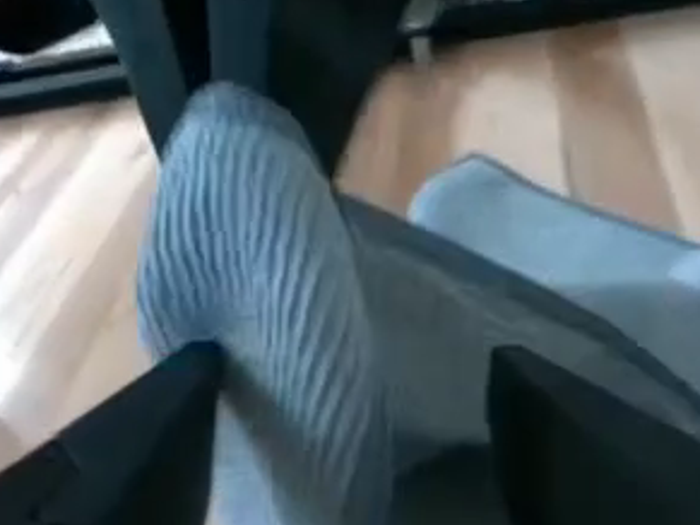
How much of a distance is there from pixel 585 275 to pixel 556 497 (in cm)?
25.2

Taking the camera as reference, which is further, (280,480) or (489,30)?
(489,30)

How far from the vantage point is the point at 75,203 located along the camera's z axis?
19.15 inches

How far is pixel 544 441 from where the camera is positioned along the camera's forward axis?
0.087 meters

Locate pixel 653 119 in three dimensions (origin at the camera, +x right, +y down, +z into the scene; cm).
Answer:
(15.7, -7.5, 41.5)

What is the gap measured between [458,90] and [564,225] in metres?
0.164

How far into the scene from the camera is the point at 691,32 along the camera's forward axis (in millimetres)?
479

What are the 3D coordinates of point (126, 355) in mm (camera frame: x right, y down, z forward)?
(-104, 43, 357)

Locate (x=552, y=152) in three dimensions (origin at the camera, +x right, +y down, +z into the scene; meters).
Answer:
(0.103, -0.057, 0.409)

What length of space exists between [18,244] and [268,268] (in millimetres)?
409

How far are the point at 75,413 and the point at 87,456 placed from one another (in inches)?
11.22

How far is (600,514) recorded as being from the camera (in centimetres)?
7.7

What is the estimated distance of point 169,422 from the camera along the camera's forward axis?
0.077 metres

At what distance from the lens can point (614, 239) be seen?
1.119 ft

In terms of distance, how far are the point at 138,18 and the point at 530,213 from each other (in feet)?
0.883

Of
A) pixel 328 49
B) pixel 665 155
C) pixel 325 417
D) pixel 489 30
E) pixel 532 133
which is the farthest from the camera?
pixel 489 30

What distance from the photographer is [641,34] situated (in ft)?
1.613

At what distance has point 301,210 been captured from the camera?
10.3 centimetres

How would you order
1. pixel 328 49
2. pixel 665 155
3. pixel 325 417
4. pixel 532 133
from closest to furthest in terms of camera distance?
pixel 325 417 → pixel 328 49 → pixel 665 155 → pixel 532 133

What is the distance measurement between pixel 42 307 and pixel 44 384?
6.3 cm

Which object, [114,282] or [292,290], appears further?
[114,282]

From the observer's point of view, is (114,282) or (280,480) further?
(114,282)

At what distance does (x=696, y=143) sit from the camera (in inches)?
15.30
